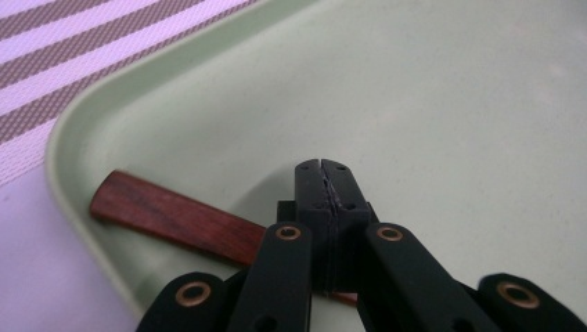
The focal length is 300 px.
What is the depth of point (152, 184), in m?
0.105
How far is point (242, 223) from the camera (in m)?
0.104
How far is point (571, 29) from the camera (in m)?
0.188
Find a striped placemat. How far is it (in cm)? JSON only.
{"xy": [72, 39], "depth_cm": 12.9}
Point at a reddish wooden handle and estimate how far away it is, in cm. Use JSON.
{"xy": [133, 204], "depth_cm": 10.1}
